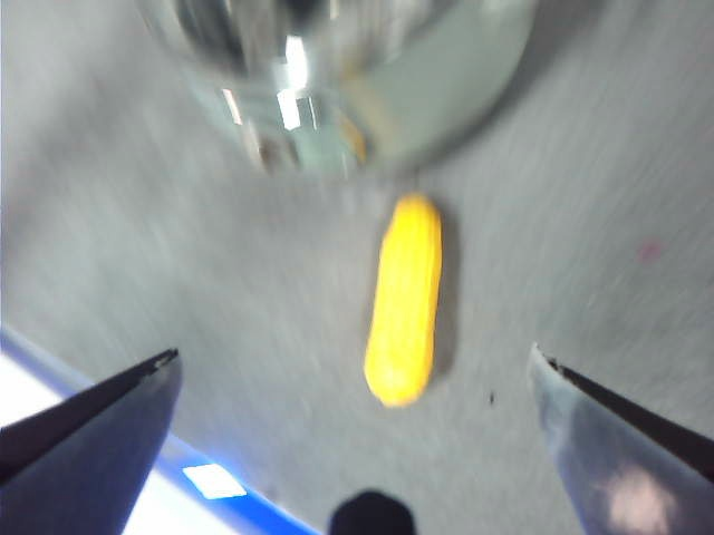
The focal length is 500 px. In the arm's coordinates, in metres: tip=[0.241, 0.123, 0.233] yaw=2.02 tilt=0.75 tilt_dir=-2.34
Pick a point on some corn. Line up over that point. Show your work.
Corn: at (405, 298)
Going straight down, the gripper lands at: (469, 416)
Gap right in the picture ~ -0.030 m
Gap up in the picture ~ 0.069 m
Picture right, in the arm's axes = (cos(yaw), sin(yaw)) = (cos(2.02), sin(2.02)) = (-0.434, 0.901)
Picture up, in the arm's axes = (-sin(yaw), cos(yaw)) = (-0.901, -0.434)
Move = gap right * picture right + gap up * picture up = -0.030 * (-0.434, 0.901) + 0.069 * (-0.901, -0.434) = (-0.049, -0.057) m
Goal = tip + move = (0.241, 0.123) + (-0.049, -0.057) = (0.192, 0.066) m
Length of the move = sqrt((-0.049)**2 + (-0.057)**2) = 0.075 m
Lined up already (within 0.02 m)? 0.075 >= 0.02, so no
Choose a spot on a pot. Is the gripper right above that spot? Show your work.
Pot: at (346, 67)
Going straight down, the gripper lands at: (469, 416)
Gap right in the picture ~ -0.035 m
Gap up in the picture ~ 0.162 m
Picture right, in the arm's axes = (cos(yaw), sin(yaw)) = (cos(2.02), sin(2.02)) = (-0.434, 0.901)
Picture up, in the arm's axes = (-sin(yaw), cos(yaw)) = (-0.901, -0.434)
Move = gap right * picture right + gap up * picture up = -0.035 * (-0.434, 0.901) + 0.162 * (-0.901, -0.434) = (-0.131, -0.102) m
Goal = tip + move = (0.241, 0.123) + (-0.131, -0.102) = (0.110, 0.021) m
Length of the move = sqrt((-0.131)**2 + (-0.102)**2) = 0.166 m
Lined up (within 0.02 m)? 0.166 >= 0.02, so no
